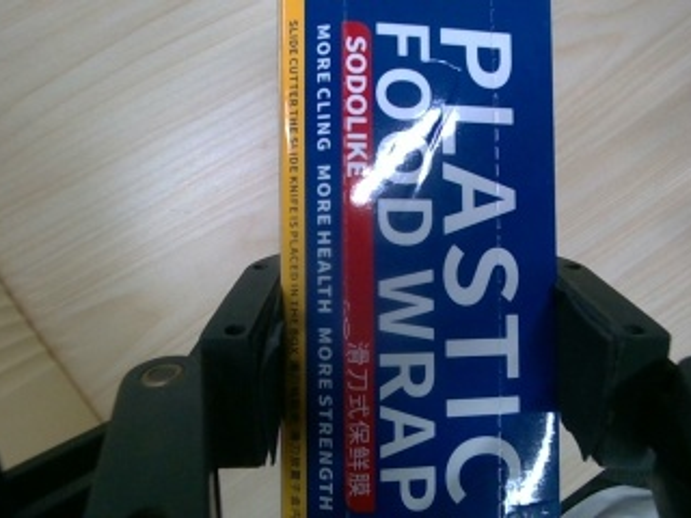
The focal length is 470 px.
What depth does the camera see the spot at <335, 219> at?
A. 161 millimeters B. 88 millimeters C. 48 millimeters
B
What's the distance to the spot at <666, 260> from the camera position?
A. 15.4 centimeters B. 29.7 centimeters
B
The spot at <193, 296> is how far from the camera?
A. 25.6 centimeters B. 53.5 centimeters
A
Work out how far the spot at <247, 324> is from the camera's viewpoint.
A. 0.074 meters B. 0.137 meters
A
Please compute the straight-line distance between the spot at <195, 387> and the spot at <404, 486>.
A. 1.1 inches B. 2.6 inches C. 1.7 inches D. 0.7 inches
C
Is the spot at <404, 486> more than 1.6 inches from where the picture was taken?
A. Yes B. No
A
